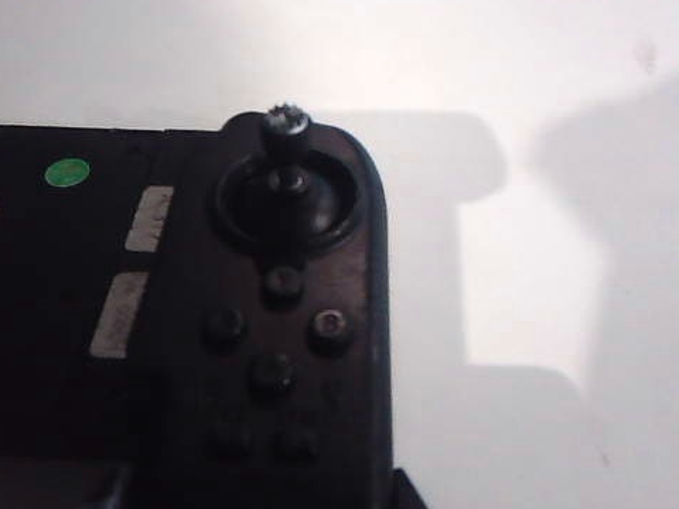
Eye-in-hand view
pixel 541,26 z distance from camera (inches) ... 9.0
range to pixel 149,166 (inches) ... 6.0
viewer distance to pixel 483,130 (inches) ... 7.9
